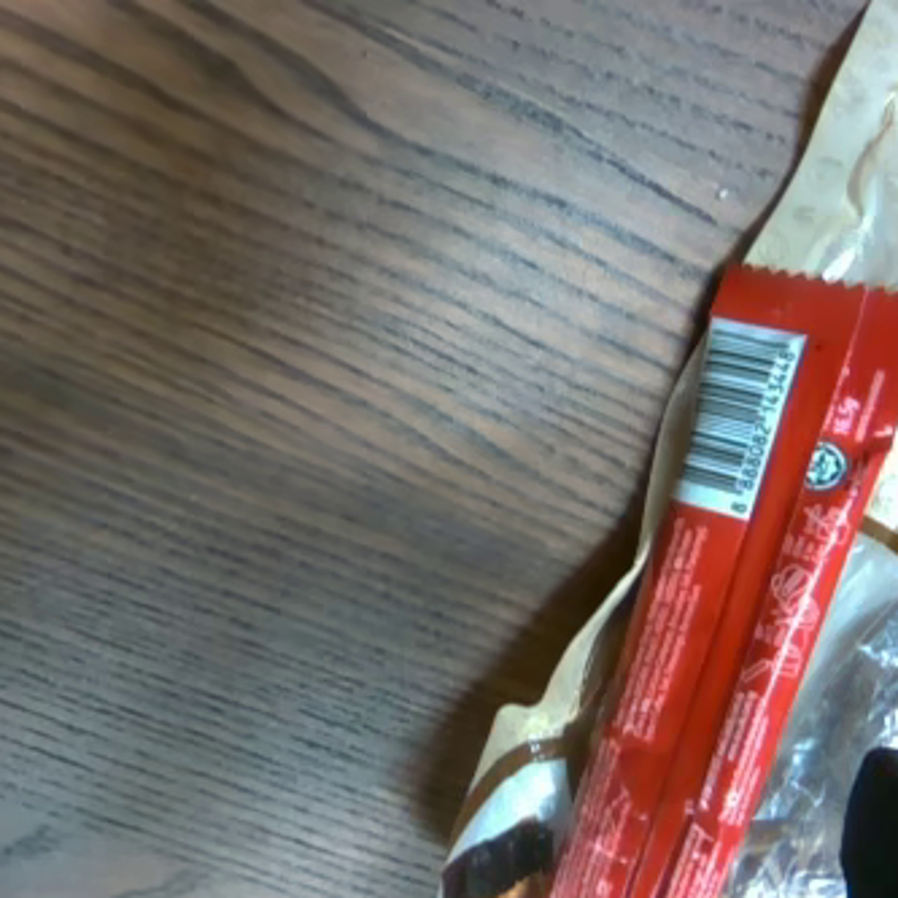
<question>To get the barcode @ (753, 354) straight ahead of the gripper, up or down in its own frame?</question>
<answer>up</answer>
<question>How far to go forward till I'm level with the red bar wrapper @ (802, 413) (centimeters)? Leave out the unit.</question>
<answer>6</answer>
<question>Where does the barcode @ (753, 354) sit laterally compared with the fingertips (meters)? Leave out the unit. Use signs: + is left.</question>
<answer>-0.07</answer>
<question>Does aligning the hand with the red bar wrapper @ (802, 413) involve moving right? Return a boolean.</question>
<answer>True</answer>
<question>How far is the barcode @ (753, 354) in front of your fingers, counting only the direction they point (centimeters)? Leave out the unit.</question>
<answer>7</answer>
